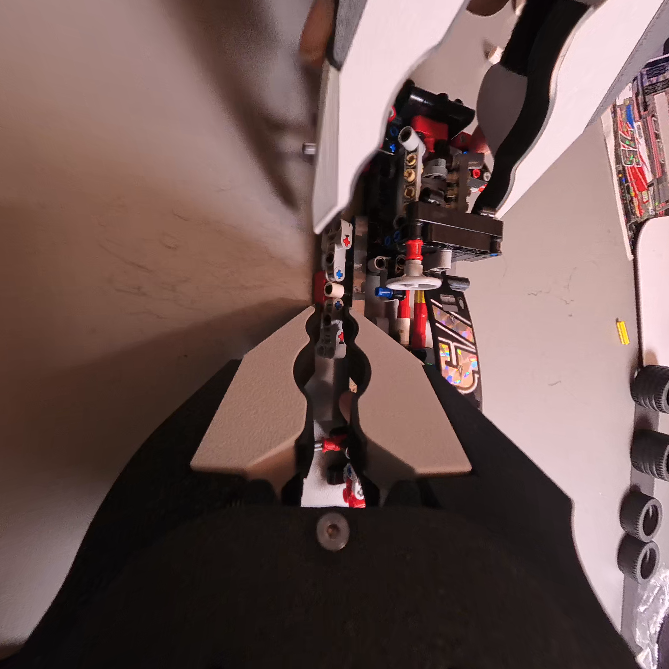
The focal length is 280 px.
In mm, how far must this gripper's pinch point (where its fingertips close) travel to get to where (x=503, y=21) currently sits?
243

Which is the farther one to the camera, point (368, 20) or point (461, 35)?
point (461, 35)

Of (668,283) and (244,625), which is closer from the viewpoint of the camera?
(244,625)

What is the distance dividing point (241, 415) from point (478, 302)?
0.609ft

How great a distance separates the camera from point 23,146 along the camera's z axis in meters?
0.113

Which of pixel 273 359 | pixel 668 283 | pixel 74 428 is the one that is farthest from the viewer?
pixel 668 283

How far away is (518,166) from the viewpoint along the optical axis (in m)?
0.118

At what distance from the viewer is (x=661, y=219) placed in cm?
27.4

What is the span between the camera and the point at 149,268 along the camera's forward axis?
0.427 ft

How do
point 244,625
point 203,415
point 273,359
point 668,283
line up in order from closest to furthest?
point 244,625 → point 203,415 → point 273,359 → point 668,283

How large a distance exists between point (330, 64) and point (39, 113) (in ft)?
0.401

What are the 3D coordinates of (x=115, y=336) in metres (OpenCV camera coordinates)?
(-0.099, 0.001, 0.127)

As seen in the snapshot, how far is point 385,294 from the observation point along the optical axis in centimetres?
14.5

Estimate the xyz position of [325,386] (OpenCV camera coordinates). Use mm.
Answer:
(-5, 30, 163)

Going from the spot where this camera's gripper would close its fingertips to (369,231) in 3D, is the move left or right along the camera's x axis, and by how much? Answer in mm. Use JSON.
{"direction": "right", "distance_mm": 19}

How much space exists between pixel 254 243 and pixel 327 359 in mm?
74

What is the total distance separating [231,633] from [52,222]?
0.157 m

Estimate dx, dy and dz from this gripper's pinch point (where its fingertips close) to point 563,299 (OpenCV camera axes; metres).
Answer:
(0.191, -0.015, 0.082)

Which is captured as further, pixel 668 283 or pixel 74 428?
pixel 668 283

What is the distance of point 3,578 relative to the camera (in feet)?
0.381

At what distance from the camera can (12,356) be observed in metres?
0.114

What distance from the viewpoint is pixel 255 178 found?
0.145 m

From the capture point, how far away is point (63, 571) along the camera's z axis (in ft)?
0.404

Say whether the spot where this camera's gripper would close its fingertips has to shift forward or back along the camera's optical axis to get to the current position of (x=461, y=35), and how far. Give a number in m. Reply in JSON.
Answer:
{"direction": "forward", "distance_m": 0.033}

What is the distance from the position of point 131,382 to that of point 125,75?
0.136 m

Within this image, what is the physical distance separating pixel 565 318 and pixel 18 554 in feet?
1.194

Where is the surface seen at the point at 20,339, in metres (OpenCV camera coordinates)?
(-0.129, 0.002, 0.115)
